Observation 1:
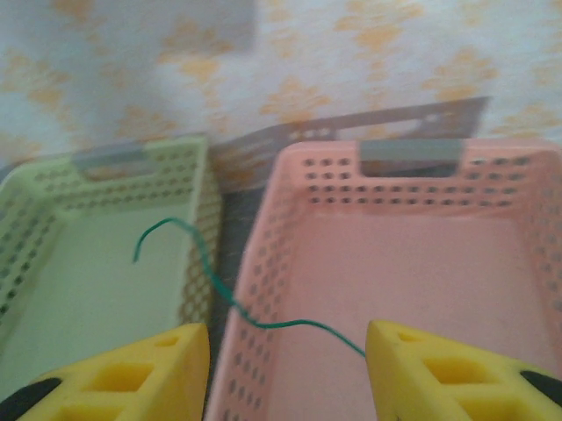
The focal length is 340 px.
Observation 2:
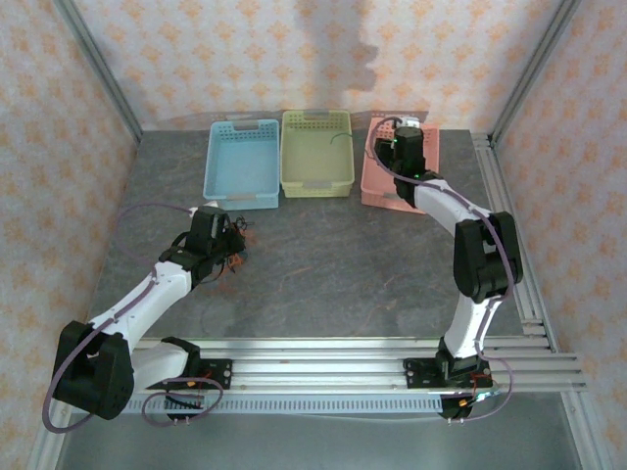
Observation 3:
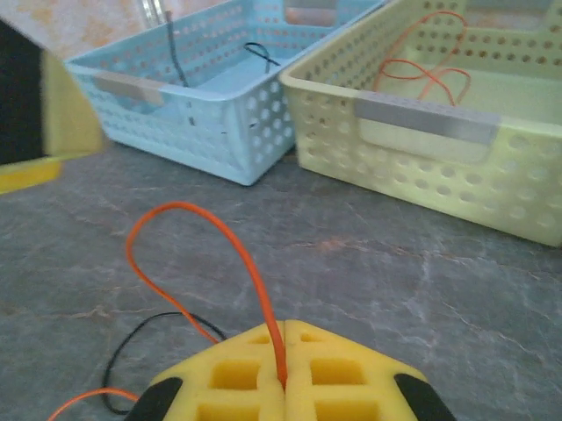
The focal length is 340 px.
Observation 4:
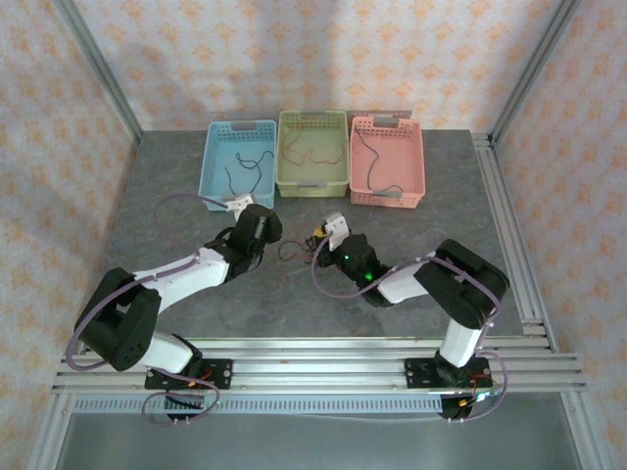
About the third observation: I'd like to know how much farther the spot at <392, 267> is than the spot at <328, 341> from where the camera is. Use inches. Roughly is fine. 5 inches
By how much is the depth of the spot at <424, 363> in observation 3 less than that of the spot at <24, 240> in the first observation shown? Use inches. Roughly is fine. 7 inches
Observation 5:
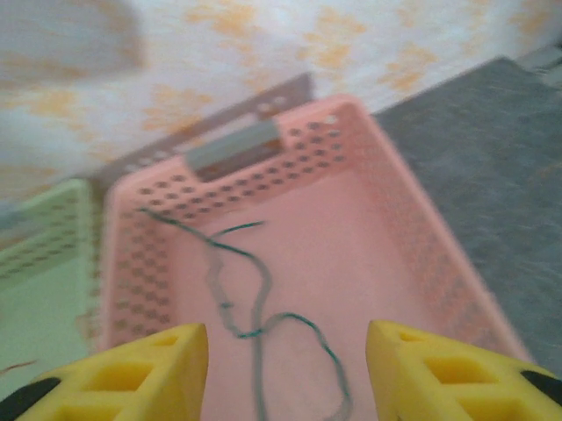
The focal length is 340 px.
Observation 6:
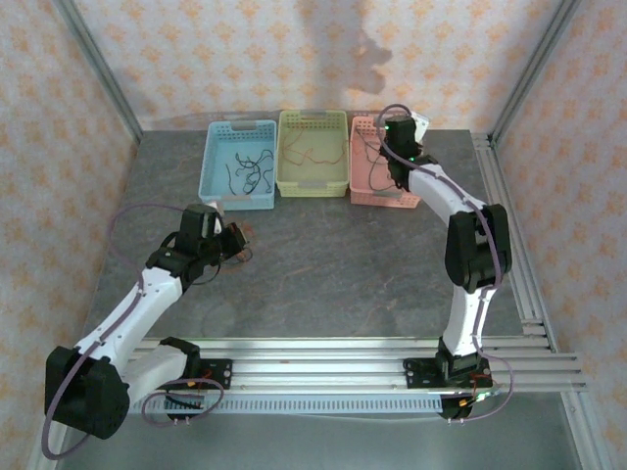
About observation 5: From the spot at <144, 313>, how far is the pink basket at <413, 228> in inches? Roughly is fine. 8 inches
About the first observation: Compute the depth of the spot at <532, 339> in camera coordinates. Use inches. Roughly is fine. 9 inches
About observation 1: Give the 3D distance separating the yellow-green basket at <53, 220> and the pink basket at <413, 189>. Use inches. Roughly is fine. 15 inches
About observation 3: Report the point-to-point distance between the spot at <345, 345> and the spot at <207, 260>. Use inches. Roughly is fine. 7 inches
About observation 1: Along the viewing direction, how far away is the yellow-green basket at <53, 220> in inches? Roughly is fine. 15 inches
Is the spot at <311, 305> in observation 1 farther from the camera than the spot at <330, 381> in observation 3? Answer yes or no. yes
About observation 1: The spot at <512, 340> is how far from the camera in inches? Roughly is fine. 9 inches
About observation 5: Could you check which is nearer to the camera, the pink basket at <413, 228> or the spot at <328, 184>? the pink basket at <413, 228>
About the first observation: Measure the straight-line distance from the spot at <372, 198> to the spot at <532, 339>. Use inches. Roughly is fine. 6 inches
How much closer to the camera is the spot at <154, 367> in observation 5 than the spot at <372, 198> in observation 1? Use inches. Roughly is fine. 10 inches
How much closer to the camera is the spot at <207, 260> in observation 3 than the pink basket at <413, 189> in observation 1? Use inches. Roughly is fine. 3 inches
